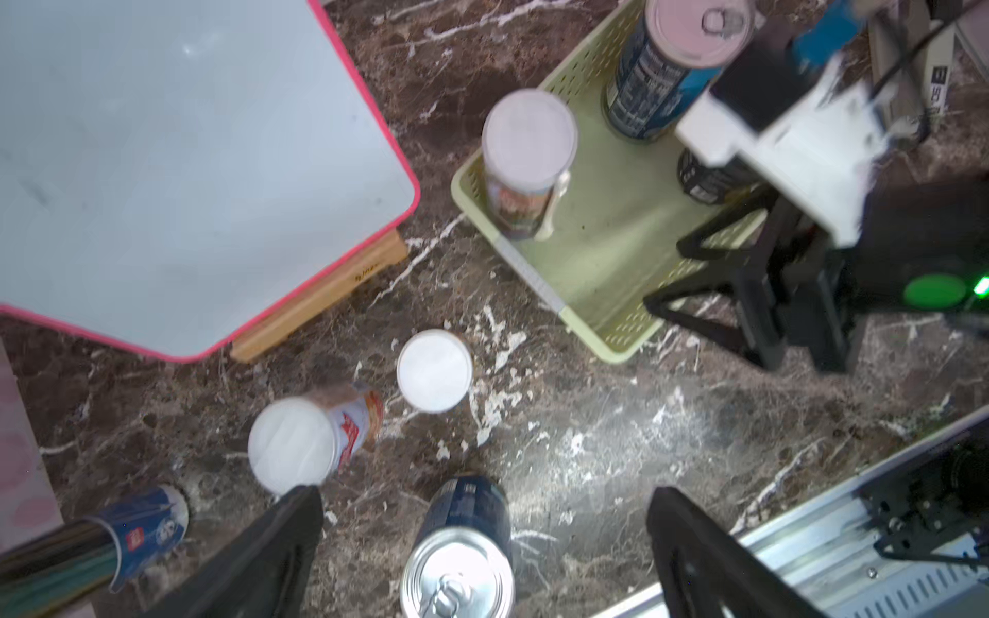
For the fingertips to be even with the sixth can at (458, 580), the arm must advance 8.1 centimeters.
The left/right displacement of the sixth can at (458, 580) relative to the tool tip is 1.8 centimeters left.
Measured at the fingertips, my distance to the pale green basket at (609, 256) is 32.7 centimeters.
Looking through the wrist camera, the vertical separation between the gripper's forward line and the sixth can at (458, 580) is 19.5 centimeters down.
